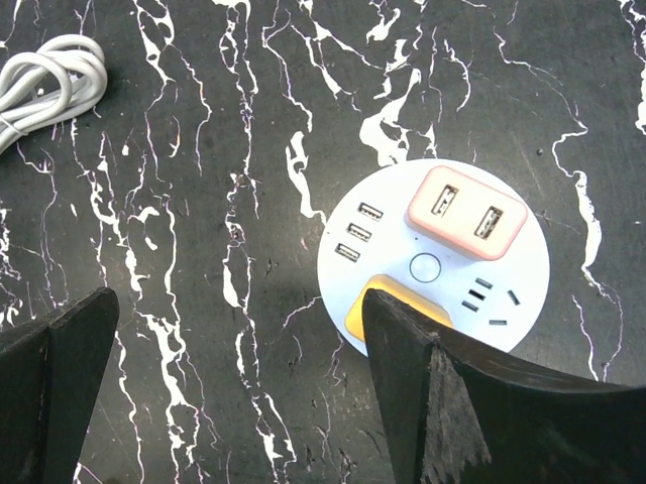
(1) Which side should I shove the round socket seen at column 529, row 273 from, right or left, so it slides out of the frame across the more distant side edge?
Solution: right
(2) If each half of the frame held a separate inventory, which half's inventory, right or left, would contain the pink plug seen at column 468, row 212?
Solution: right
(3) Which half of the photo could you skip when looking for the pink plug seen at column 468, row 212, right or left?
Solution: left
